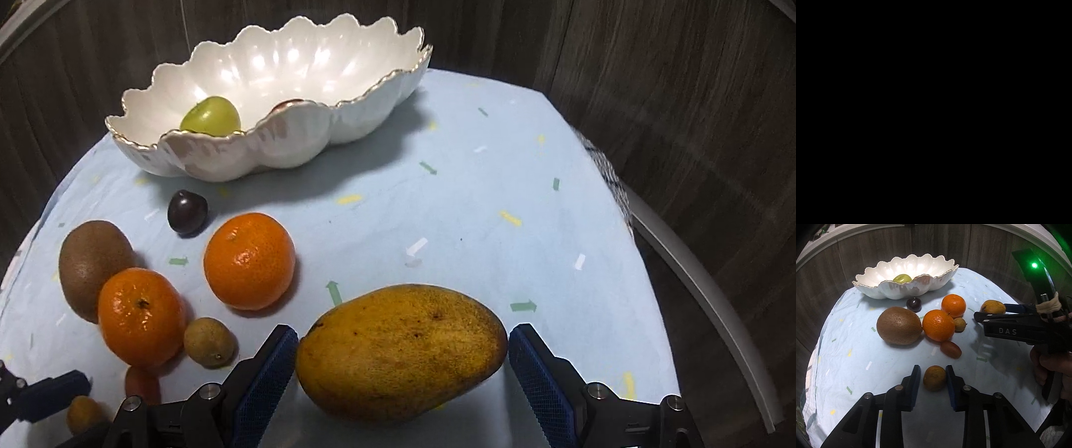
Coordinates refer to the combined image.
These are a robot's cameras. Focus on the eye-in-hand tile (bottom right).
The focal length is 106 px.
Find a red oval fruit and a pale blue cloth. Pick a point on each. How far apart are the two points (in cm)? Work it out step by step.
Red oval fruit: pixel (951, 350), depth ≈ 13.2 cm
Pale blue cloth: pixel (853, 354), depth ≈ 13.5 cm
Difference across the image ≈ 15.2 cm
Depth difference = 13.5 - 13.2 = 0.3 cm
Total distance = sqrt(difference across the image^2 + depth difference^2) = sqrt(15.2^2 + 0.3^2) = 15.2 cm
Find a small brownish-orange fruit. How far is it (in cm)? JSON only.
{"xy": [934, 378], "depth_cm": 10.0}
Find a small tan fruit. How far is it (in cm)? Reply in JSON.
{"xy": [959, 324], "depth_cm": 15.5}
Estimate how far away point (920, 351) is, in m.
0.144
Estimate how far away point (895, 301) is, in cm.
21.7
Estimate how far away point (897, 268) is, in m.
0.302
